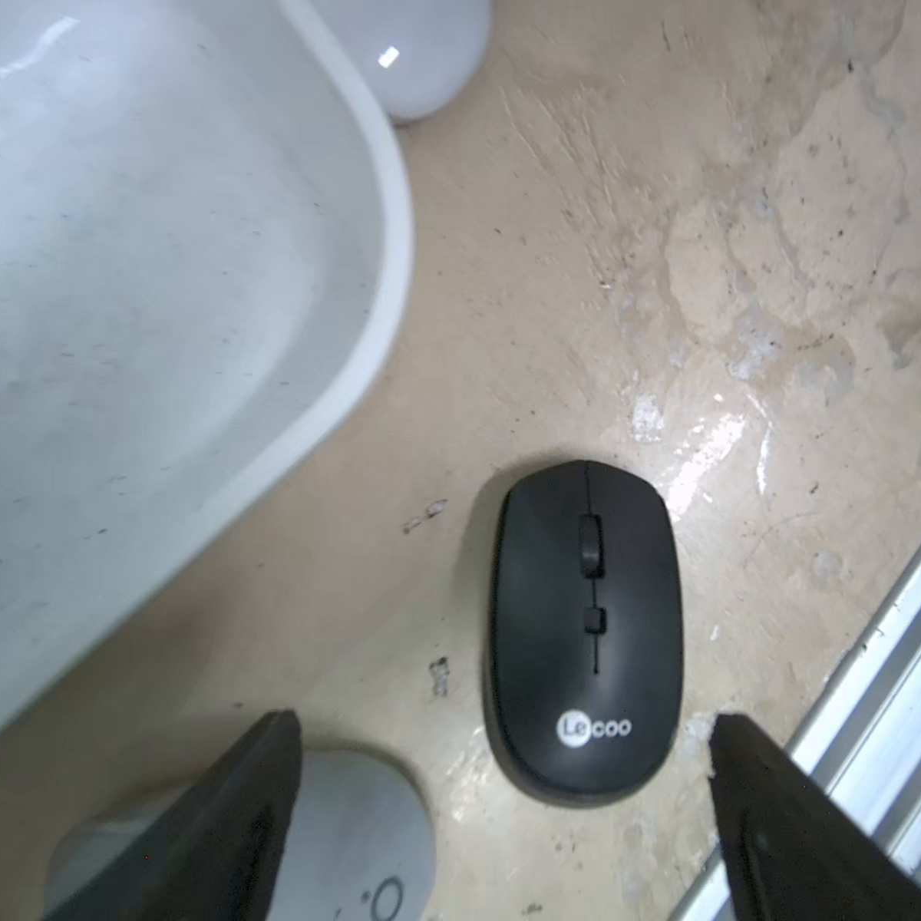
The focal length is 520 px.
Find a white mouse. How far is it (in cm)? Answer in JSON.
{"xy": [414, 46], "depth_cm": 12.8}
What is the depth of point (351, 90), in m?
0.09
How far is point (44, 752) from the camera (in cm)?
14.9
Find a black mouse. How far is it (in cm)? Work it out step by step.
Location: (589, 602)
Opposite edges: (490, 633), (681, 633)
Size in pixels = 681 - 490 = 191 px
Physical size ≈ 5.3 cm
Depth = focal length * physical size / size in pixels = 520 * 5.3 / 191 = 14.4 cm
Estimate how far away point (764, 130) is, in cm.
16.8
